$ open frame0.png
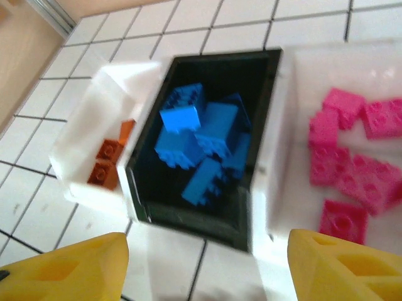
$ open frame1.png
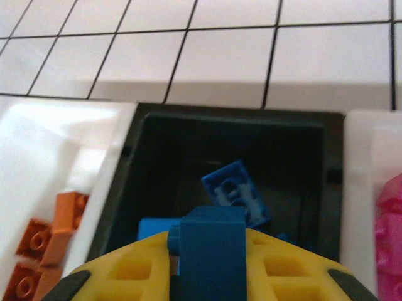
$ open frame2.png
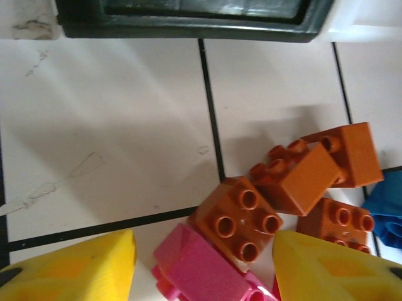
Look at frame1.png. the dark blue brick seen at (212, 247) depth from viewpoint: 7 cm
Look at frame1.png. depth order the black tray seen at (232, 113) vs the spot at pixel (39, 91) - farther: the spot at pixel (39, 91)
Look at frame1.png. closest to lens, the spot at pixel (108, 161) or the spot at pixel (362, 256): the spot at pixel (362, 256)
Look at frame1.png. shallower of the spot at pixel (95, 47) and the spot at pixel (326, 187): the spot at pixel (326, 187)
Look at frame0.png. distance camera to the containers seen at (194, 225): 22 cm
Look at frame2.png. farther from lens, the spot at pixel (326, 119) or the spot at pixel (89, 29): the spot at pixel (326, 119)
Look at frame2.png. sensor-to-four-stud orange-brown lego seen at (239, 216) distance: 11 cm
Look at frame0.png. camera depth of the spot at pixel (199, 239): 26 cm
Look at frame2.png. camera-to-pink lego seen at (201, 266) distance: 9 cm
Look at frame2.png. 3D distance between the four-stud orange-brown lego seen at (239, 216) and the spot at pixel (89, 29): 10 cm
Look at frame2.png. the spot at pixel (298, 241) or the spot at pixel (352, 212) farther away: the spot at pixel (352, 212)
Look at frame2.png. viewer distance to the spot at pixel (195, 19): 10 cm
